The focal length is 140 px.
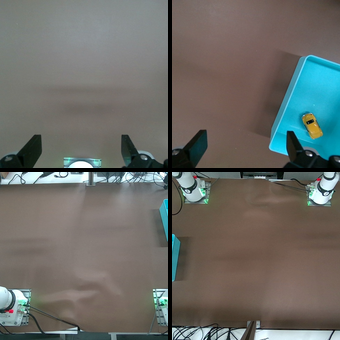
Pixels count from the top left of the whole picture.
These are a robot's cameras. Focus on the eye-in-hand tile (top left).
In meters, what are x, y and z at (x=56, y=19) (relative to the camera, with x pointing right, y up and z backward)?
(-0.113, 0.264, -0.560)

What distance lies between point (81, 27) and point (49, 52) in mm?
173

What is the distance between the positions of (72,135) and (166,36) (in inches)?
24.50

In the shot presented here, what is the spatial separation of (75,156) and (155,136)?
1.382 feet

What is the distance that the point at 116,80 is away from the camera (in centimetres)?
60.3

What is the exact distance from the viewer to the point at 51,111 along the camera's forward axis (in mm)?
648

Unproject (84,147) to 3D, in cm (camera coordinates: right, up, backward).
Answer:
(0.3, -32.2, -68.2)

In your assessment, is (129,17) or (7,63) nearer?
(129,17)

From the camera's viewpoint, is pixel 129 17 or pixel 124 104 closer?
pixel 129 17

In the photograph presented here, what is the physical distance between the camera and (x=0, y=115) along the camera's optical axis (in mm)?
661

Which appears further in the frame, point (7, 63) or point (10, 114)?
point (10, 114)

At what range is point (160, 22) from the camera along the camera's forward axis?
54.5cm

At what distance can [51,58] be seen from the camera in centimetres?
59.4

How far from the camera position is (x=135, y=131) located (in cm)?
65.2

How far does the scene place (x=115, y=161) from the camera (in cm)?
69.4

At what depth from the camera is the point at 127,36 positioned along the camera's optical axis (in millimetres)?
562

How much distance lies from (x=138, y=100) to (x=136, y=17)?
1.177 feet
